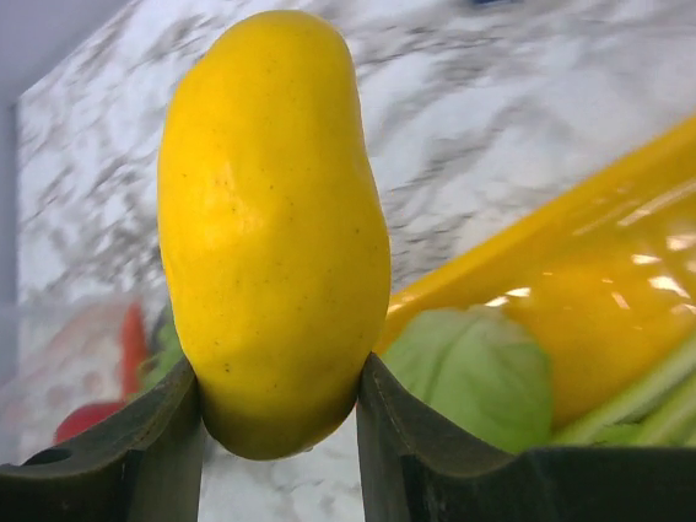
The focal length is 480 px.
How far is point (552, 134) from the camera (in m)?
0.304
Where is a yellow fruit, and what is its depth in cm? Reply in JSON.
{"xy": [274, 233], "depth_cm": 10.3}
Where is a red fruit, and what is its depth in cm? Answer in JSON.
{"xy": [84, 418], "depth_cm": 38.5}
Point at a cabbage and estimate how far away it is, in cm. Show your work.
Location: (473, 365)
Endpoints: (411, 321), (551, 418)
Apparent size = √((551 − 411)² + (418 − 321)²) = 170 px
True size ≈ 9.0 cm
Depth = focal length × true size / apparent size = 480 × 9.0 / 170 = 25.4 cm
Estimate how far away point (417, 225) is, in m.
0.357
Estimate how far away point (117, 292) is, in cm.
58.5
